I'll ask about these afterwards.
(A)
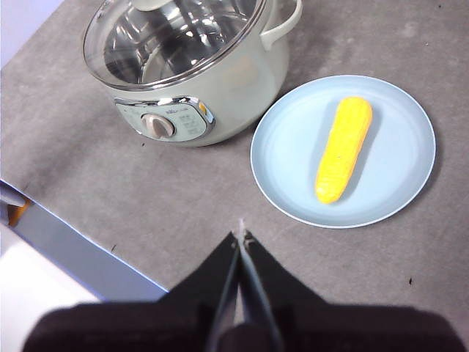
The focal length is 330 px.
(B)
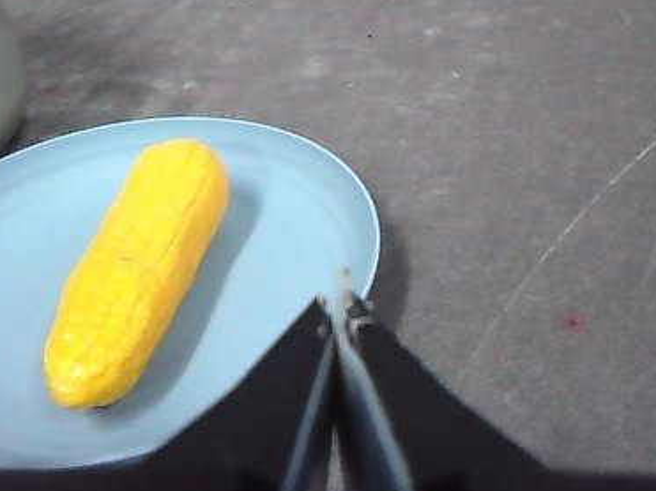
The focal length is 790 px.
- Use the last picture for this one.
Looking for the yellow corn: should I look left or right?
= left
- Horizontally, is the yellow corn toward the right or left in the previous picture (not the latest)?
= right
